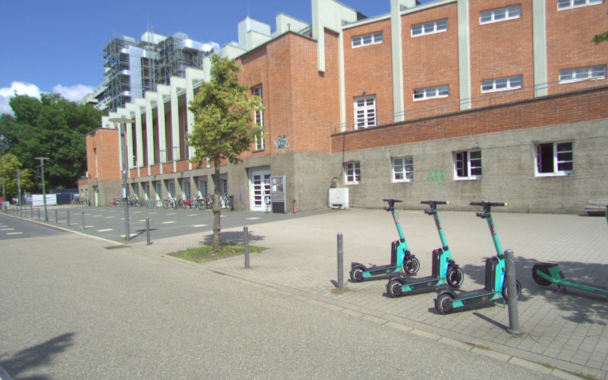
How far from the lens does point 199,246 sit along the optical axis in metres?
9.28

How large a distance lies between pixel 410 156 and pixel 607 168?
7036 millimetres

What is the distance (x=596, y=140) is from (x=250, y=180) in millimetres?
15594

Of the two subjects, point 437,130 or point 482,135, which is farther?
point 437,130

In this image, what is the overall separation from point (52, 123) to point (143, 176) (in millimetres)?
38566

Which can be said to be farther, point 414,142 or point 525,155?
point 414,142

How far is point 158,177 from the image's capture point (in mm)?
34959

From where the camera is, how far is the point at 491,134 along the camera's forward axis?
14627 millimetres

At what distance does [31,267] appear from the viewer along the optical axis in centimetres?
722

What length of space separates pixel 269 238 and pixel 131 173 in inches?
1373

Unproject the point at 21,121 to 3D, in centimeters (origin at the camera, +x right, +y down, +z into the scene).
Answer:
(-5037, -1181, 6271)

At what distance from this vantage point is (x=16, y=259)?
830cm

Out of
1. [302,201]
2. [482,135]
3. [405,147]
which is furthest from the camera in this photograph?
[302,201]

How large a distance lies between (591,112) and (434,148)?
533cm

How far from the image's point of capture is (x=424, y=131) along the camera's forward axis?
16.6 meters

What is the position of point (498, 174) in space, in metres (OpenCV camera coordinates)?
(7.49, -0.60, 14.52)

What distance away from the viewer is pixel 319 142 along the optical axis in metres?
19.8

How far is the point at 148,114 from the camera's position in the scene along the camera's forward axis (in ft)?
120

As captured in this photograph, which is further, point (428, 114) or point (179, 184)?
point (179, 184)

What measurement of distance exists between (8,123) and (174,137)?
51.0 metres

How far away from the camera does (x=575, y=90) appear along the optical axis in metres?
12.8

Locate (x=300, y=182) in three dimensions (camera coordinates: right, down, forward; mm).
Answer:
(-178, -391, 18697)

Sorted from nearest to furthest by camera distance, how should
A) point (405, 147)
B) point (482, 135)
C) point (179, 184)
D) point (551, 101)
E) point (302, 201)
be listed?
1. point (551, 101)
2. point (482, 135)
3. point (405, 147)
4. point (302, 201)
5. point (179, 184)
